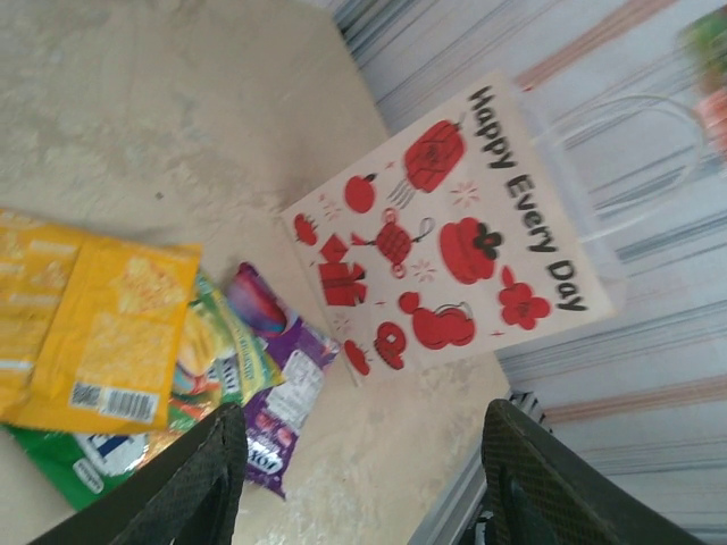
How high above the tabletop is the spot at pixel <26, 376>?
Its height is 3.4 centimetres.
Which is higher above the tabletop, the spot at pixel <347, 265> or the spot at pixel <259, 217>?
The spot at pixel <347, 265> is higher.
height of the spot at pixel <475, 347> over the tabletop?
It's 15.2 centimetres up.
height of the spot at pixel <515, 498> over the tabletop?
It's 29.9 centimetres up.
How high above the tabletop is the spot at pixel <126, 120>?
It's 0.0 centimetres up.
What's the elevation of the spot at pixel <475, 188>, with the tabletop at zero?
It's 21.3 centimetres up.
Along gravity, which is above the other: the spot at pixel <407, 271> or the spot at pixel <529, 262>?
It's the spot at pixel <529, 262>.
